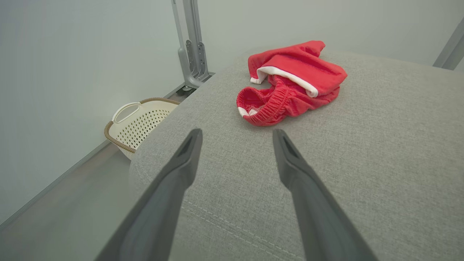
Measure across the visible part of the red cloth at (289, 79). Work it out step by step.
Real span ≈ 14.5 cm
Endpoints: (236, 100), (332, 63)
Apparent span = √((332 − 236)² + (100 − 63)²) = 103 px
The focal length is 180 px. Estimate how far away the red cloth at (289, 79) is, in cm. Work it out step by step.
Depth = focal length × real span / apparent span = 180 × 14.5 / 103 = 25.3 cm
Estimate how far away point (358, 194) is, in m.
0.167
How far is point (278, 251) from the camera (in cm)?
14.6
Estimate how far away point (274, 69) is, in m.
0.252
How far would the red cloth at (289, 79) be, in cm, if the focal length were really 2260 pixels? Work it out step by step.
Depth = focal length × real span / apparent span = 2260 × 14.5 / 103 = 318.2 cm
